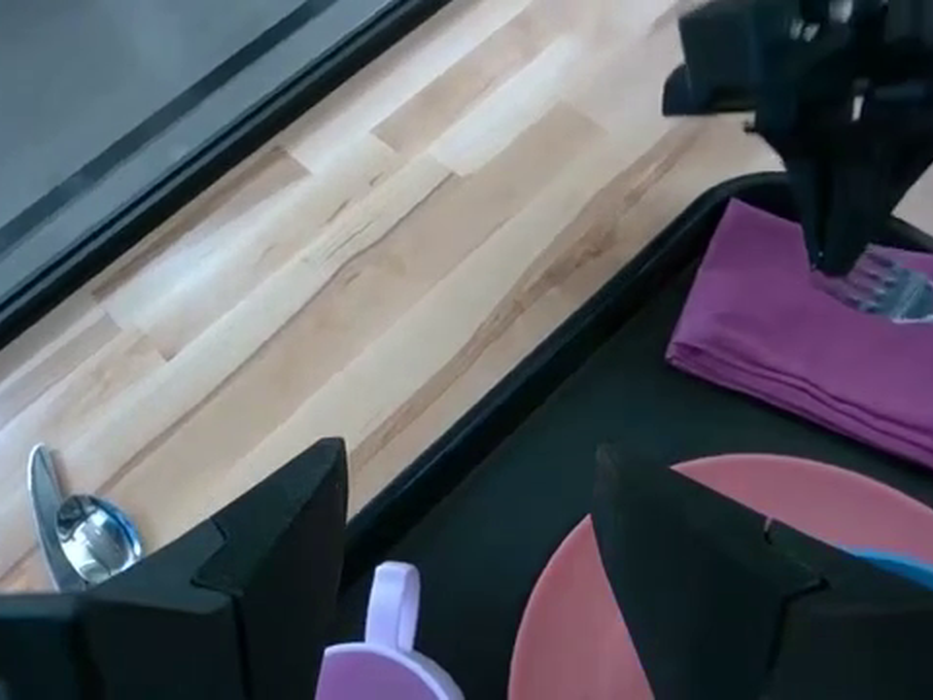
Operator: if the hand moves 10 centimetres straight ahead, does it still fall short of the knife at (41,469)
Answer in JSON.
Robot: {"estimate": true}
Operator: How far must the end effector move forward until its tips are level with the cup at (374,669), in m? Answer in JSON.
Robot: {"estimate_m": 0.091}
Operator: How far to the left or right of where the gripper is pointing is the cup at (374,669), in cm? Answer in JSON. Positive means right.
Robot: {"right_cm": -2.5}
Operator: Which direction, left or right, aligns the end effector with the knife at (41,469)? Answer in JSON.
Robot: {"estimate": "left"}
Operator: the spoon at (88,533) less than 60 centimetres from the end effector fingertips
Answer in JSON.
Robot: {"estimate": true}
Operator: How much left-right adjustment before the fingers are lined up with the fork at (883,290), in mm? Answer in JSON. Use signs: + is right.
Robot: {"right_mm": 239}
